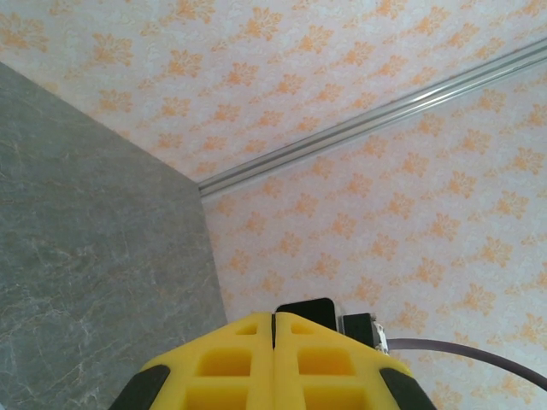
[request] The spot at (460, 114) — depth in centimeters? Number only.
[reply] 69.6
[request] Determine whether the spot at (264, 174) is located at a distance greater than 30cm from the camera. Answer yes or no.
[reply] yes
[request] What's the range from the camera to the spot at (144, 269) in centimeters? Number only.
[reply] 49.0
